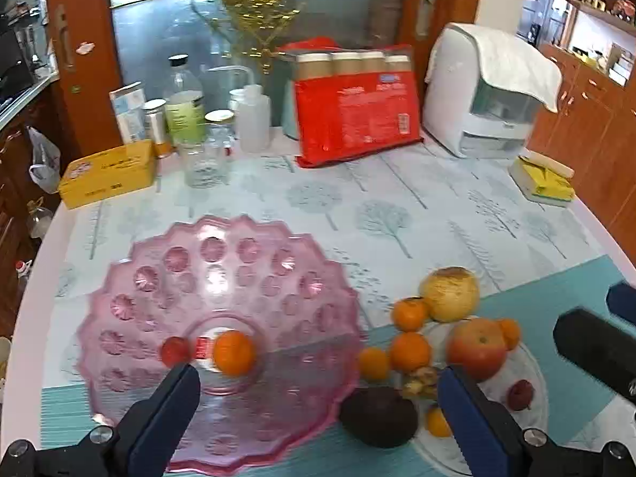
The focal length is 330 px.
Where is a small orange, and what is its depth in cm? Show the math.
Location: (234, 354)
Endpoints: (234, 330), (234, 376)
Span in pixels = 376 - 330 = 46 px
Actual span ≈ 4.4 cm
Depth = focal length × actual span / span in pixels = 330 × 4.4 / 46 = 31.6 cm
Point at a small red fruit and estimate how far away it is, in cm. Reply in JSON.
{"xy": [175, 352], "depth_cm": 30.3}
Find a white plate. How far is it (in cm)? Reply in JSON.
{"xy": [443, 454], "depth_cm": 28.2}
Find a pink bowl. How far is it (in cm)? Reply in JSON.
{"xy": [196, 281], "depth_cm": 36.8}
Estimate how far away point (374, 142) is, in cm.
57.3
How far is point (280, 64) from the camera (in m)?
0.578
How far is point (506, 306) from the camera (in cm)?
40.4
